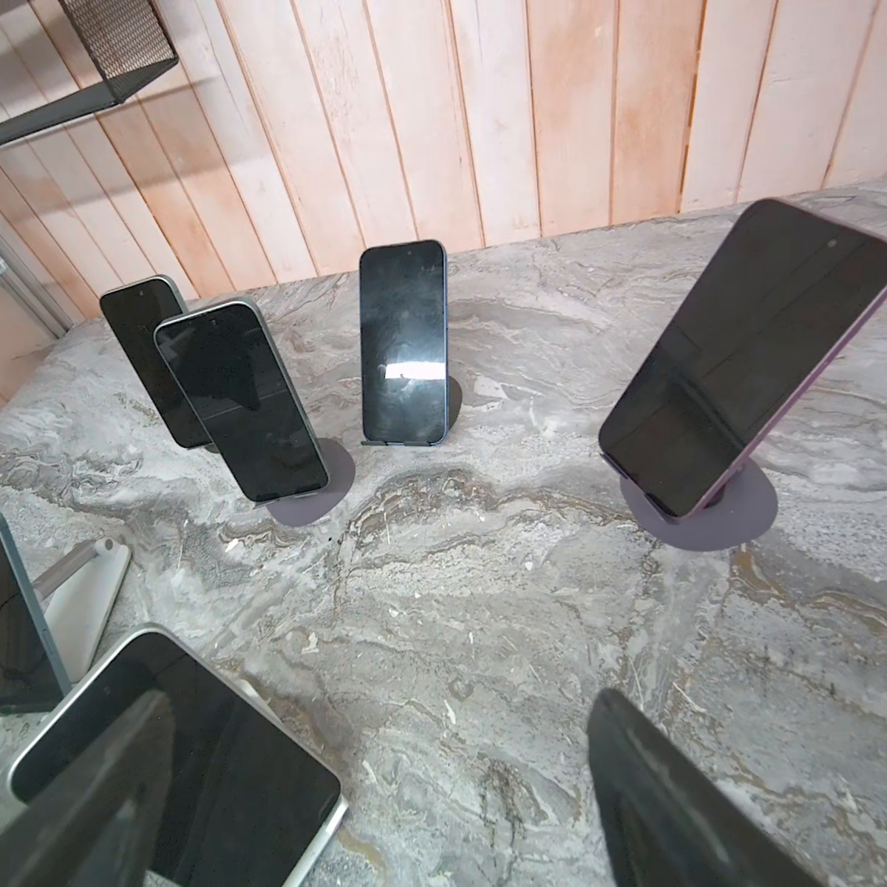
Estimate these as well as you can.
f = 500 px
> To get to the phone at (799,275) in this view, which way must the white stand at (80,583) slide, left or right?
right
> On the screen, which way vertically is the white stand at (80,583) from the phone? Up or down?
down
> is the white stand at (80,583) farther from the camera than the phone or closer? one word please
farther
